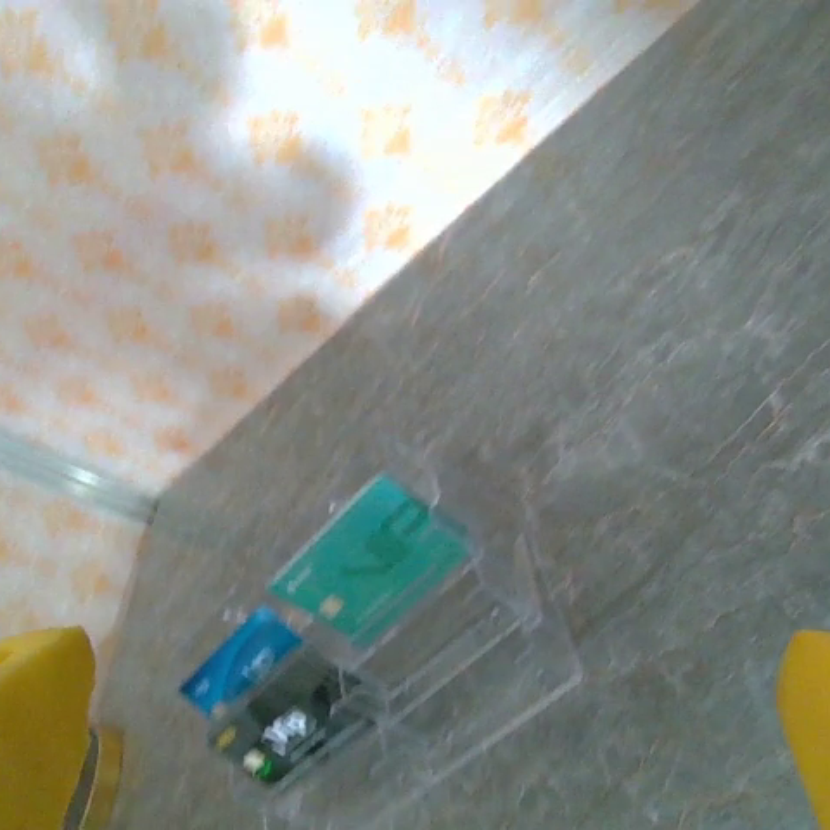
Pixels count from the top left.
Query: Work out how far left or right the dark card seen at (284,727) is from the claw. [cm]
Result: 8.0 cm to the left
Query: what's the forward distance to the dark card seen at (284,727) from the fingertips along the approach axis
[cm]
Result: 17.3 cm
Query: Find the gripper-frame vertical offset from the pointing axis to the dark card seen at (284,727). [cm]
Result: 22.9 cm down
